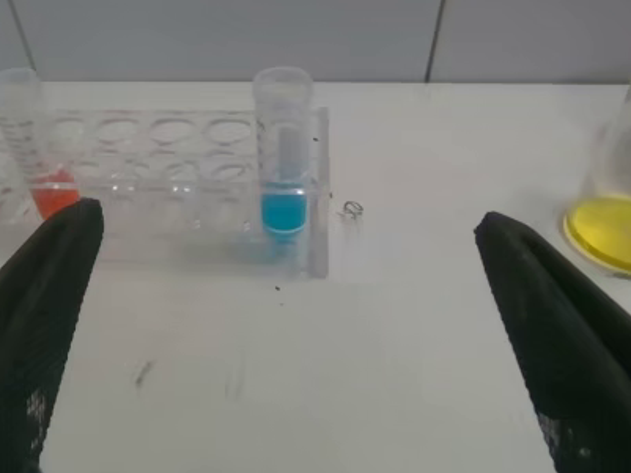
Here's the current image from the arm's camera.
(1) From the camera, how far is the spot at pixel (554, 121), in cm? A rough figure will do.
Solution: approx. 47cm
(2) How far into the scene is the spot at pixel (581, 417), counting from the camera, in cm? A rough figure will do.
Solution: approx. 9cm
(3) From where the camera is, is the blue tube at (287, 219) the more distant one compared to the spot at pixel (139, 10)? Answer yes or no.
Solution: no
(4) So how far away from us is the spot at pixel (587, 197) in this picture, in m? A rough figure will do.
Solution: approx. 0.35m
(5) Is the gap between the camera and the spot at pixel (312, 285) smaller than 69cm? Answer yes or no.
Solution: yes
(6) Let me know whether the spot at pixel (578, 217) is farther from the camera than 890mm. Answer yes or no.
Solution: no
